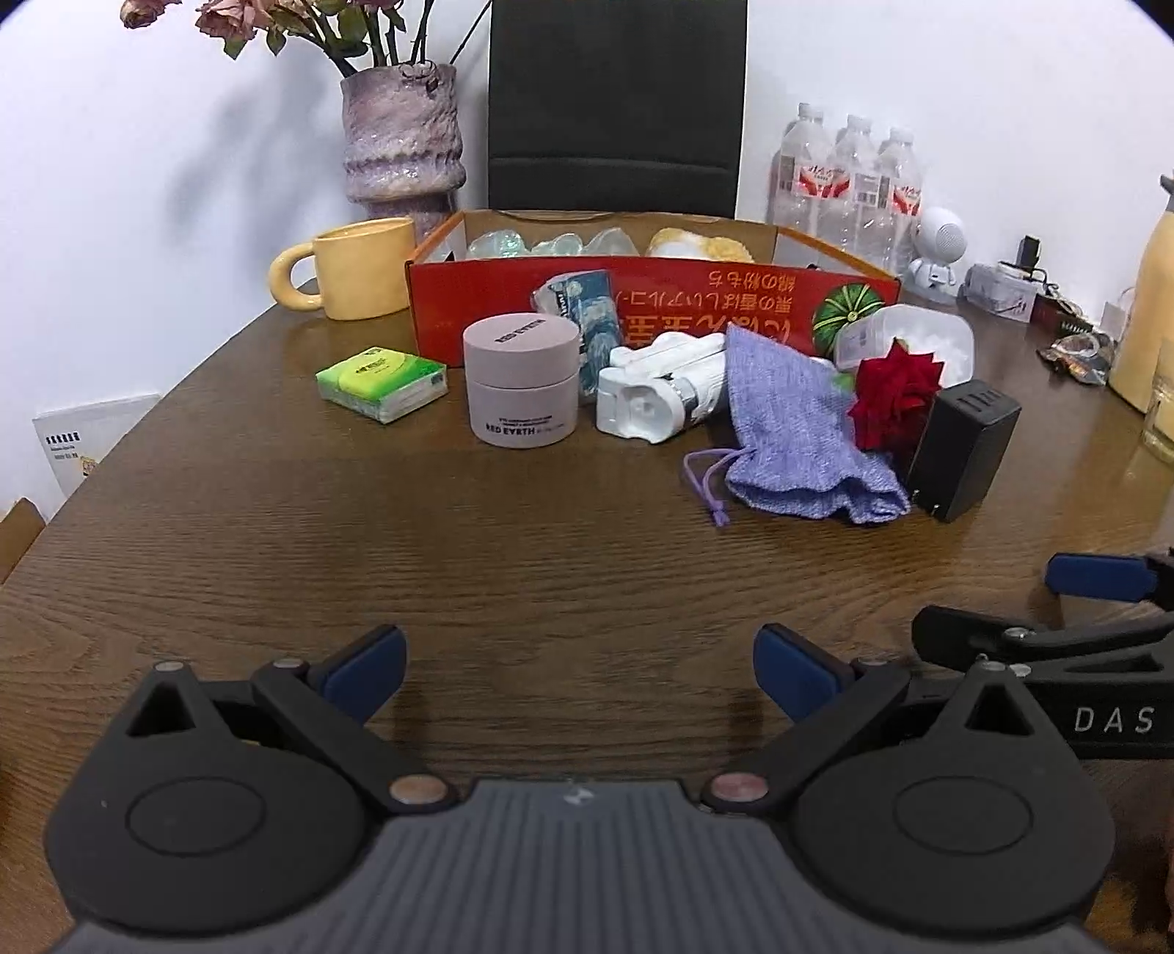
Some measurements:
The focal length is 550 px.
<question>Making a collage where they overlap and the real depth order is kept, which of the purple vase or the black charger goes in front? Return JSON.</question>
<answer>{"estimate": "the black charger"}</answer>
<question>If a person described the purple drawstring pouch as being to the left of the pink cream jar here, did they make an error? Return JSON.</question>
<answer>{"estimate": "yes"}</answer>
<question>Which of the purple vase or the purple drawstring pouch does not have the other one to its right, from the camera's view? Return JSON.</question>
<answer>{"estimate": "the purple drawstring pouch"}</answer>
<question>Suppose I flip the picture like a mirror. Where does the black charger land relative to the white gadget: right or left? Return JSON.</question>
<answer>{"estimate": "left"}</answer>
<question>Would nudging the camera leftward bring the green tissue pack closer to the middle of the view? Return JSON.</question>
<answer>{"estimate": "yes"}</answer>
<question>If the photo were mistakenly rotated 180 degrees and then flipped top-to-bottom, which side of centre would the green tissue pack be on, right or left? Return JSON.</question>
<answer>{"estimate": "right"}</answer>
